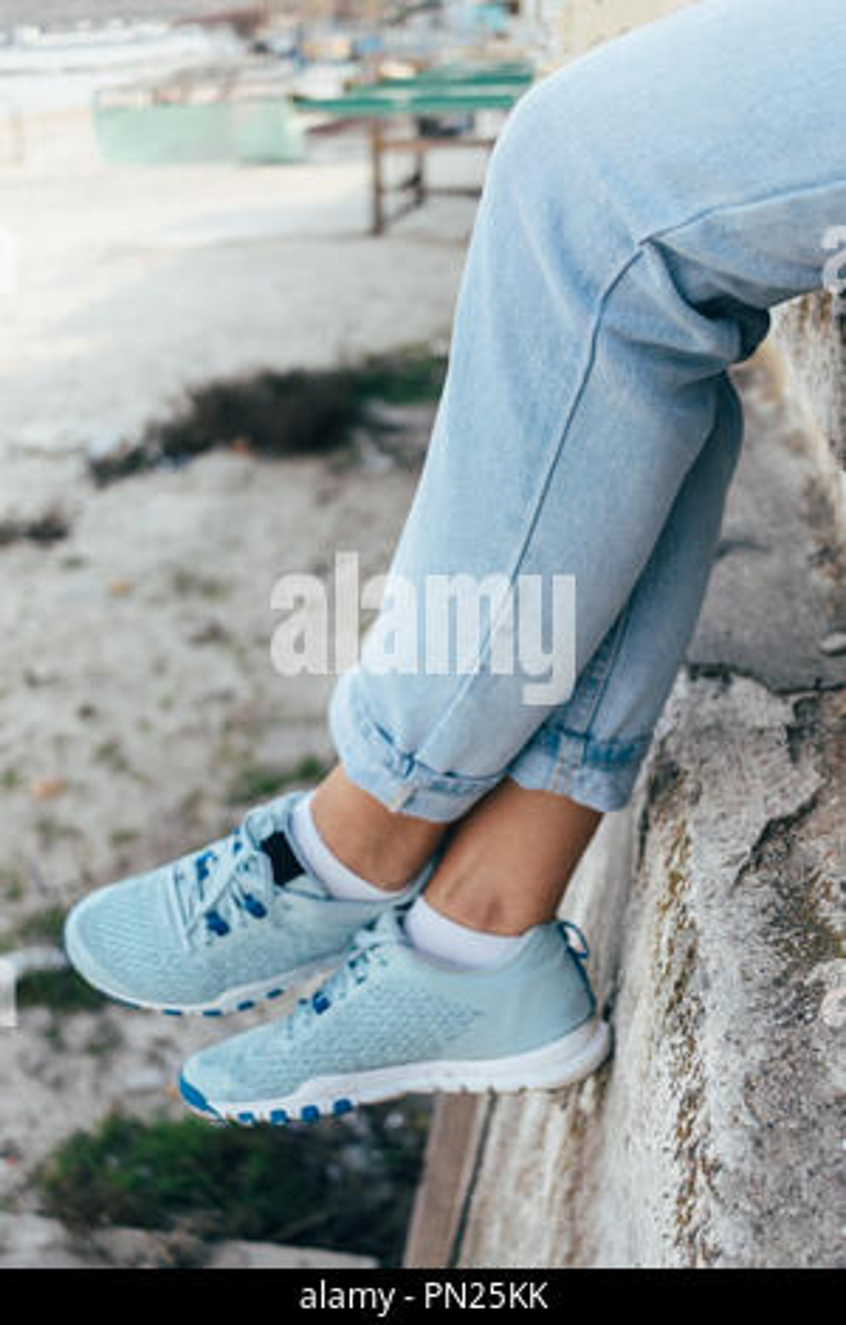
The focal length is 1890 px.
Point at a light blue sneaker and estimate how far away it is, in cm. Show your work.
Pixel: (407, 1033)
Endpoints: (181, 1083), (593, 999)
Size in pixels = sqrt((593 - 181)^2 + (1083 - 999)^2) = 420 px
Physical size ≈ 25.4 cm
Distance = focal length * physical size / size in pixels = 1890 * 25.4 / 420 = 114.3 cm
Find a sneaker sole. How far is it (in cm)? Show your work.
Pixel: (418, 1081)
Endpoints: (193, 1109), (610, 1047)
Size in pixels = sqrt((610 - 193)^2 + (1109 - 1047)^2) = 422 px
Physical size ≈ 25.6 cm
Distance = focal length * physical size / size in pixels = 1890 * 25.6 / 422 = 114.7 cm
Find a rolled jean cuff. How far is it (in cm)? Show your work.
Pixel: (396, 765)
Endpoints: (331, 717), (466, 813)
Size in pixels = sqrt((466 - 331)^2 + (813 - 717)^2) = 166 px
Physical size ≈ 9.7 cm
Distance = focal length * physical size / size in pixels = 1890 * 9.7 / 166 = 110.4 cm
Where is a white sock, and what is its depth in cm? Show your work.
Pixel: (458, 940)
Endpoints: (404, 923), (514, 954)
Size in pixels = sqrt((514 - 404)^2 + (954 - 923)^2) = 114 px
Physical size ≈ 7.0 cm
Distance = focal length * physical size / size in pixels = 1890 * 7.0 / 114 = 116.1 cm
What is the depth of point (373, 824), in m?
1.160
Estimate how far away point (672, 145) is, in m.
0.941
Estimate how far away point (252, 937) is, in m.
1.209
